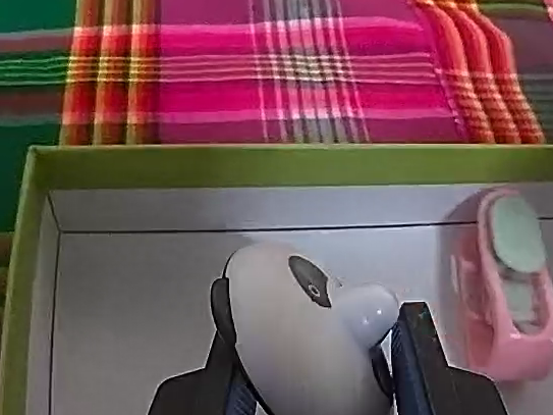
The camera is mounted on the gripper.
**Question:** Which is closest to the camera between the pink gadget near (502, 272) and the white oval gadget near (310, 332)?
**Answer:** the white oval gadget

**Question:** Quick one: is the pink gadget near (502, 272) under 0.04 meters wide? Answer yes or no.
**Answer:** yes

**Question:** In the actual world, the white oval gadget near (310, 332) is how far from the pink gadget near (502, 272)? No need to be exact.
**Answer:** 7 centimeters

